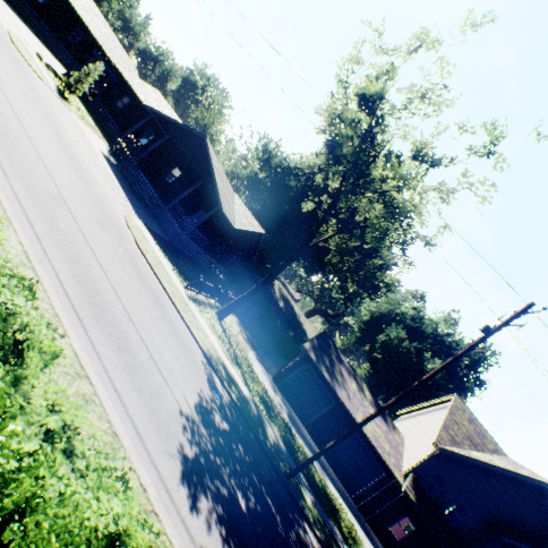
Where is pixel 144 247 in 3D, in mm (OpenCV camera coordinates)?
(-6494, -1357, 17450)

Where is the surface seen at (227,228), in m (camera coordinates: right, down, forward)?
(-4.14, -4.03, 30.85)

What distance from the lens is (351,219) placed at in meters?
50.6

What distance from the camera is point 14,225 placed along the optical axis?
771 cm

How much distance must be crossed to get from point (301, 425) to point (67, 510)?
87.1 ft

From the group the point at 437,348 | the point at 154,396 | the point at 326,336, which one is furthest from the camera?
the point at 437,348

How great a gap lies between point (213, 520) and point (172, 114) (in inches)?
1512

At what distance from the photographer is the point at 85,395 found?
258 inches

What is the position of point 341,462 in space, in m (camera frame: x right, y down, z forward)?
(4.64, 13.32, 27.31)

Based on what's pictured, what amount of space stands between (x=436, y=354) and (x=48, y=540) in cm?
6936

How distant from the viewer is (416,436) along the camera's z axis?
30.7m

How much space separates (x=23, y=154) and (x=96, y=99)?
2907cm

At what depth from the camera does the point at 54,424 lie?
3262 mm

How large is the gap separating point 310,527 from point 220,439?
19.7ft

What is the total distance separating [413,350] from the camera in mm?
58854

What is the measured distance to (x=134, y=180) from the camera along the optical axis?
25.3 metres

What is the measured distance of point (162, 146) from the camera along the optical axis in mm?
32701

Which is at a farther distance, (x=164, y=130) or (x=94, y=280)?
(x=164, y=130)

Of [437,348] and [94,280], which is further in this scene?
[437,348]

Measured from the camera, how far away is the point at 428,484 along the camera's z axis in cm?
3574

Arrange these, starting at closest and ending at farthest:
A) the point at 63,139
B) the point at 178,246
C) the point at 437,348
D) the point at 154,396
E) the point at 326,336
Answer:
the point at 154,396, the point at 63,139, the point at 178,246, the point at 326,336, the point at 437,348

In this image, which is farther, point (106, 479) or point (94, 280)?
point (94, 280)

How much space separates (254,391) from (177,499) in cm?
1231
